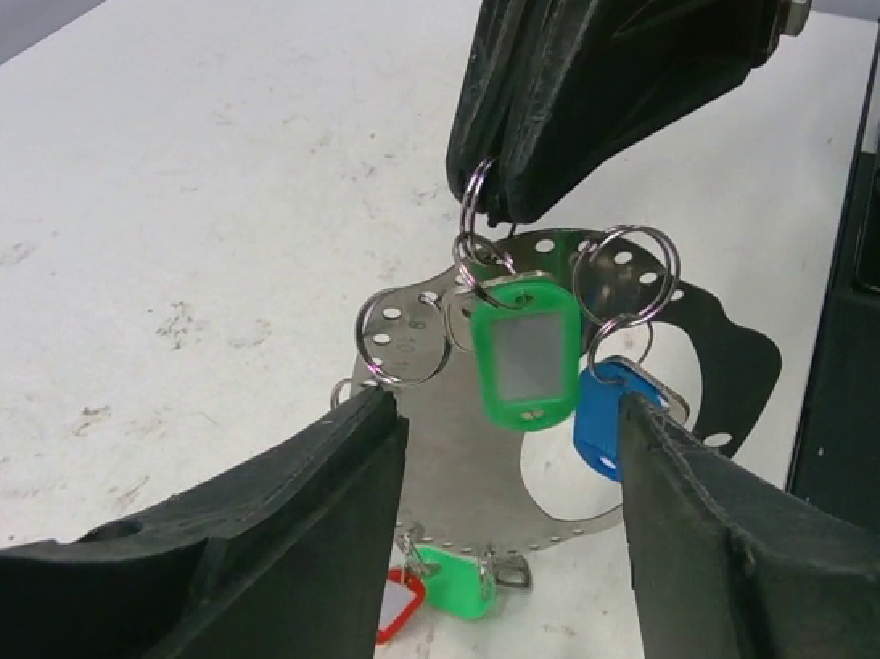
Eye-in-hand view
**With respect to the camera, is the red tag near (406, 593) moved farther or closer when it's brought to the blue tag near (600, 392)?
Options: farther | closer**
closer

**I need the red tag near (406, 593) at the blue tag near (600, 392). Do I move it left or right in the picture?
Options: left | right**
right

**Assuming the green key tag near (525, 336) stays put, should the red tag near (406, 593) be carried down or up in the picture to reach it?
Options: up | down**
up

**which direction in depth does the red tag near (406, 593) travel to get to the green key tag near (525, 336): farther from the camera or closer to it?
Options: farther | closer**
closer

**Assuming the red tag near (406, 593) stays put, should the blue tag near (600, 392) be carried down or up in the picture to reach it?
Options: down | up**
down

